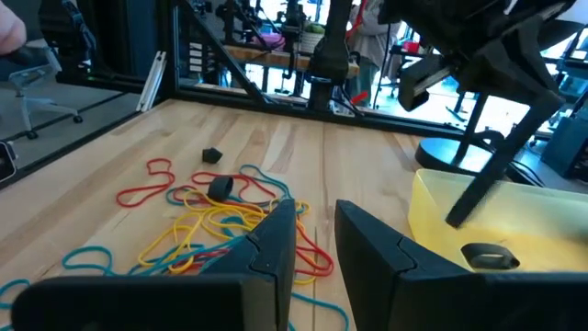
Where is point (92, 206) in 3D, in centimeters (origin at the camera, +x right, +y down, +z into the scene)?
(-22.5, 4.8, 33.5)

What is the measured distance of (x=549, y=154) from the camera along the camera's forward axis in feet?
10.231

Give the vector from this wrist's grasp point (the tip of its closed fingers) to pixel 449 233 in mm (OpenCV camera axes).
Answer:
(128, 43, 154)

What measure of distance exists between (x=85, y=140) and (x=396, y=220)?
486 mm

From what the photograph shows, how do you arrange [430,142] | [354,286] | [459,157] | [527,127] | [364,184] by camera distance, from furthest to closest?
[430,142], [459,157], [364,184], [527,127], [354,286]

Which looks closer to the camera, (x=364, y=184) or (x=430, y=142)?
(x=364, y=184)

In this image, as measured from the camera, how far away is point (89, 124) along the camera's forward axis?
255.9cm

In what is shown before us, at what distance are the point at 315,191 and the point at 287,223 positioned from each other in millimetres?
345

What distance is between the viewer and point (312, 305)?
10.23 inches

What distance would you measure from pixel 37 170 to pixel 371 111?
2.181ft

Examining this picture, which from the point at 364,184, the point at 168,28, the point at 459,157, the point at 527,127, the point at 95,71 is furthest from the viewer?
the point at 95,71

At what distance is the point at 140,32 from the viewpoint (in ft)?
9.273

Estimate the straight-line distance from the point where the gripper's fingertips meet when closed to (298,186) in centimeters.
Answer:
32.5

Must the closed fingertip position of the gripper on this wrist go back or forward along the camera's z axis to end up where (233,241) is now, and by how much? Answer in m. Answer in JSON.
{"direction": "forward", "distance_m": 0.200}

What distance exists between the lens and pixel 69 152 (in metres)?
0.436

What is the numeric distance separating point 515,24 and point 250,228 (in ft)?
1.066

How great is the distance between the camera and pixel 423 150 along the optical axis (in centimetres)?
56.0

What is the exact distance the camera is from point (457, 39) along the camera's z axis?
0.925 ft

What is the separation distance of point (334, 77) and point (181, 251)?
0.515m

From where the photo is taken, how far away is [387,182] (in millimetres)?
477

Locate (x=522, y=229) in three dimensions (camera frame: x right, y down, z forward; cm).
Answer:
(30.6, 8.7, 39.6)

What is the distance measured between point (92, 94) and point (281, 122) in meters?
3.250

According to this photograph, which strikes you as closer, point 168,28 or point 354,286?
point 354,286

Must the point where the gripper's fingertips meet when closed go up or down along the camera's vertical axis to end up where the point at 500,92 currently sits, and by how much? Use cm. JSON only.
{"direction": "up", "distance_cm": 8.5}

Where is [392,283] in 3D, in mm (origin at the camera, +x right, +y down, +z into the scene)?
(21, 25, 62)

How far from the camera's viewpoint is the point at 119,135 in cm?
50.6

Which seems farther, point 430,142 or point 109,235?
point 430,142
